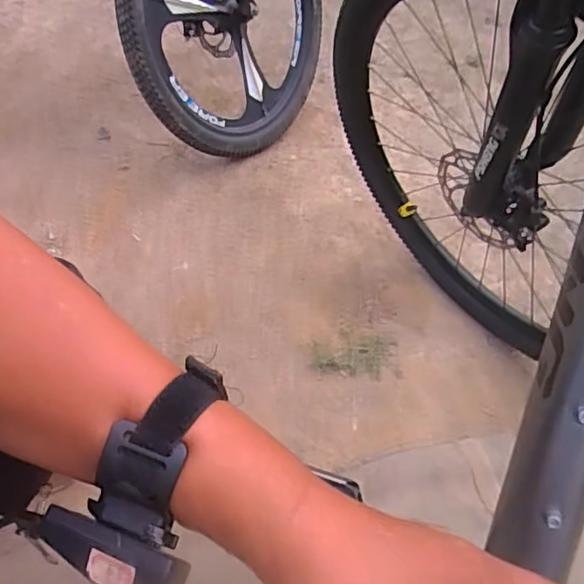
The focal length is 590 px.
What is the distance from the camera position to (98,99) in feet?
4.392

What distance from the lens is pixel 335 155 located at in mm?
1309

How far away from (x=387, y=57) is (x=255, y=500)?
2.446 ft

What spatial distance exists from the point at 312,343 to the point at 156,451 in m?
0.712

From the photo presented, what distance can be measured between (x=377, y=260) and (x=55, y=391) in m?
0.913

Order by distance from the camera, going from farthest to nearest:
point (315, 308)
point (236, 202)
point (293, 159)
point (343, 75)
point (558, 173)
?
point (293, 159)
point (236, 202)
point (315, 308)
point (343, 75)
point (558, 173)

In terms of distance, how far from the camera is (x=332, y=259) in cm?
109.9

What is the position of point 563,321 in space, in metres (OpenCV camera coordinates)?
(0.155, 0.017, 0.366)

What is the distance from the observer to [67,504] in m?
0.744

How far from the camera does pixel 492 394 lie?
0.976m

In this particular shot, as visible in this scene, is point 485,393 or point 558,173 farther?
point 485,393

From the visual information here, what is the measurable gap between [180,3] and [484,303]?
0.758 metres

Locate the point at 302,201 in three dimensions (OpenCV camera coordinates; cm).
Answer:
(1.9, -18.2, 119.3)

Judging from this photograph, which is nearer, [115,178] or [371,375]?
[371,375]

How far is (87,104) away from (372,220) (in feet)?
2.325

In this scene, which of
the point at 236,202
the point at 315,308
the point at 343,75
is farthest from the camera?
the point at 236,202

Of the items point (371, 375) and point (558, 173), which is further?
point (371, 375)

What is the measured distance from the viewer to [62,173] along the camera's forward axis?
3.928ft

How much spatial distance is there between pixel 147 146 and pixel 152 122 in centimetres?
7.9

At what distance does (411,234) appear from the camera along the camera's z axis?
1.073 m

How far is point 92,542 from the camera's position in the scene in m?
0.266

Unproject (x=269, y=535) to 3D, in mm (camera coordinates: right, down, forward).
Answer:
(-10, 102, 249)

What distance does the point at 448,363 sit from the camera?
980 millimetres
